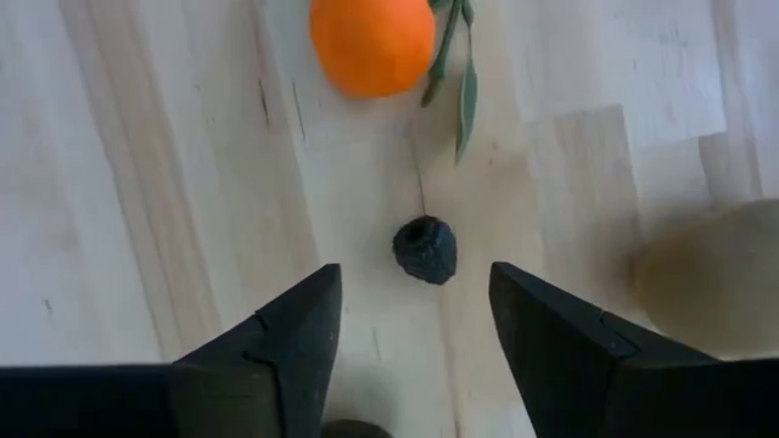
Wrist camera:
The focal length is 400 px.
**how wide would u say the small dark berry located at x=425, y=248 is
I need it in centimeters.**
Maybe 2.3 centimeters.

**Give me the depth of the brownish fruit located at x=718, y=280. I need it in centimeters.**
It's about 13.0 centimeters away.

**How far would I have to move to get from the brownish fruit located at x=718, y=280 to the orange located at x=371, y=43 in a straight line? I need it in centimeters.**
13.6 centimeters or so.

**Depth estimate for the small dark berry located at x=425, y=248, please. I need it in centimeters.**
Around 14.1 centimeters.

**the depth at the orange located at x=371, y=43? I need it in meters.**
About 0.118 meters.

